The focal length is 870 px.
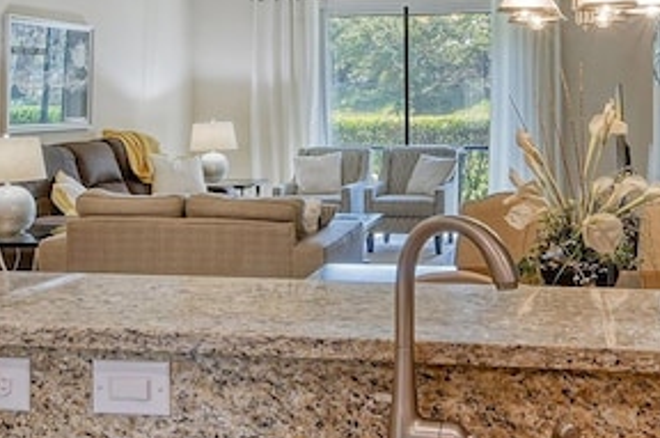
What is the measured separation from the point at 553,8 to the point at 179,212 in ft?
6.67

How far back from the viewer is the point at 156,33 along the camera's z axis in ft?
26.2

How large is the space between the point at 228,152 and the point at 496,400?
744cm

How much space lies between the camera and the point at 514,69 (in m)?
7.55

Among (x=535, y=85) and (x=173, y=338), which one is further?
(x=535, y=85)

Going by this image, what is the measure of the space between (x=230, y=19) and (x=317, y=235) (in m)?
4.79

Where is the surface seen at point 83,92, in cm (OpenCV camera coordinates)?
(-190, -99, 691)

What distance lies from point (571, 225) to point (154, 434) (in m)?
1.50

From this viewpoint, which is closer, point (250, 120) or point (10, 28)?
point (10, 28)

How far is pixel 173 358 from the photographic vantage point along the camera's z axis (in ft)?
4.03

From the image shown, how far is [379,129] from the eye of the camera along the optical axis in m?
8.26

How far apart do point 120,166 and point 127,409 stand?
588 centimetres

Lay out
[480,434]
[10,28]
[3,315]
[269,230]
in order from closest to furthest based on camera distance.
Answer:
[480,434]
[3,315]
[269,230]
[10,28]

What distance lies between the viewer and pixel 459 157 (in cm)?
764

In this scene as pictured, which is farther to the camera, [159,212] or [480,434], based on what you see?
[159,212]

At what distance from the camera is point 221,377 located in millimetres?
1216

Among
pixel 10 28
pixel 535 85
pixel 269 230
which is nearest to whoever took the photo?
pixel 269 230

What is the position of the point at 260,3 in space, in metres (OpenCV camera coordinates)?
(-0.66, -2.05, 8.20)

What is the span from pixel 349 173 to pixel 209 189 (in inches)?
50.4

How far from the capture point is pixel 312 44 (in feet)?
26.6

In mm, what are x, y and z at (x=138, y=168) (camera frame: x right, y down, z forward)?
(-1481, -411, 6995)

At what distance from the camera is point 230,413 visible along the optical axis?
3.99 ft

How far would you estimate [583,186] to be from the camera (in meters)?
2.43
